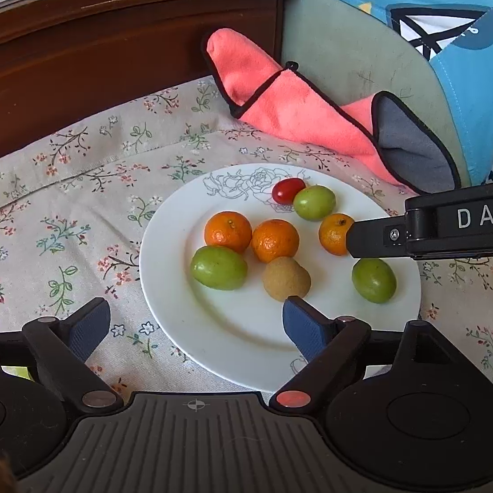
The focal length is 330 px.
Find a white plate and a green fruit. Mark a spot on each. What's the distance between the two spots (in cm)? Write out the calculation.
White plate: pixel (232, 333), depth ≈ 19.3 cm
Green fruit: pixel (218, 267), depth ≈ 20.7 cm
Gap across the image ≈ 4.0 cm
Depth gap = 20.7 - 19.3 = 1.4 cm
Straight-line distance = sqrt(gap across the image^2 + depth gap^2) = sqrt(4.0^2 + 1.4^2) = 4.2 cm
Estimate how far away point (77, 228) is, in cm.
27.1
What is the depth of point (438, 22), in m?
0.220
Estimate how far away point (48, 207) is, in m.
0.295
